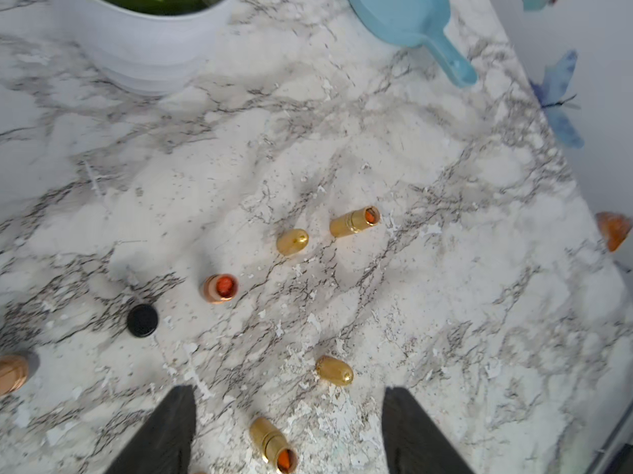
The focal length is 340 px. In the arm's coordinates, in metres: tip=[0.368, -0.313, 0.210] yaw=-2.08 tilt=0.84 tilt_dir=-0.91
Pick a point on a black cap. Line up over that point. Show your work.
Black cap: at (143, 316)
Going straight down, the gripper lands at: (188, 345)
Gap right in the picture ≈ -0.035 m
Gap up in the picture ≈ 0.020 m
Picture right, in the arm's axes = (cos(yaw), sin(yaw)) = (cos(-2.08), sin(-2.08)) = (-0.487, -0.873)
Picture up, in the arm's axes = (-sin(yaw), cos(yaw)) = (0.873, -0.487)
Move = gap right × picture right + gap up × picture up = -0.035 × (-0.487, -0.873) + 0.020 × (0.873, -0.487) = (0.035, 0.021) m
Goal = tip + move = (0.368, -0.313) + (0.035, 0.021) = (0.403, -0.292) m
Distance to move = √(0.035² + 0.021²) = 0.041 m
Lined up already (within 0.02 m)? 0.041 ≥ 0.02, so no
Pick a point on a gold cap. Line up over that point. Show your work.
Gold cap: at (272, 445)
Going straight down, the gripper lands at: (188, 345)
Gap right in the picture ≈ 0.054 m
Gap up in the picture ≈ -0.058 m
Picture right, in the arm's axes = (cos(yaw), sin(yaw)) = (cos(-2.08), sin(-2.08)) = (-0.487, -0.873)
Picture up, in the arm's axes = (-sin(yaw), cos(yaw)) = (0.873, -0.487)
Move = gap right × picture right + gap up × picture up = 0.054 × (-0.487, -0.873) + (-0.058) × (0.873, -0.487) = (-0.077, -0.019) m
Goal = tip + move = (0.368, -0.313) + (-0.077, -0.019) = (0.291, -0.332) m
Distance to move = √((-0.077)² + (-0.019)²) = 0.079 m
Lined up already (within 0.02 m)? 0.079 ≥ 0.02, so no
